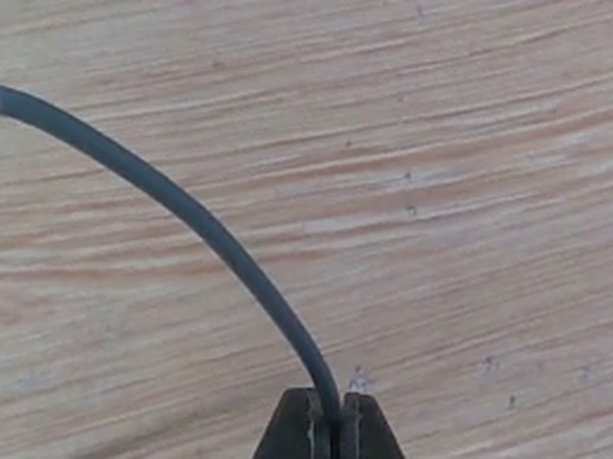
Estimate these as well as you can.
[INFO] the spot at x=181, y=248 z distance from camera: 19.7 cm
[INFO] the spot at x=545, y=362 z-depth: 19.6 cm
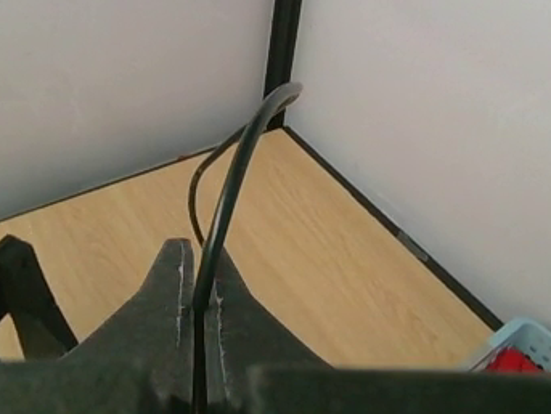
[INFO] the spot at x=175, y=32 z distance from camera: 85.7 cm
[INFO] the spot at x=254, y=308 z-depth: 10.1 cm
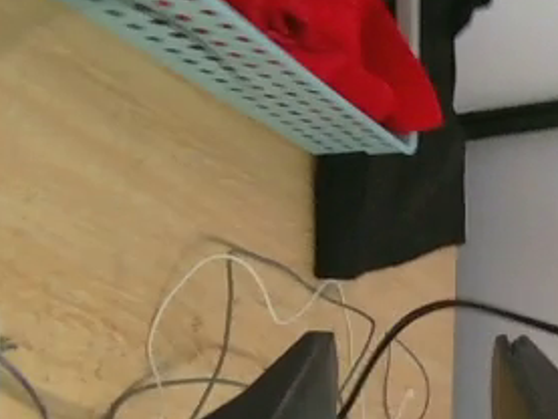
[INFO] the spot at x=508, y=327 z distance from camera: 90.5 cm
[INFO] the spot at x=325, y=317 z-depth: 61.8 cm
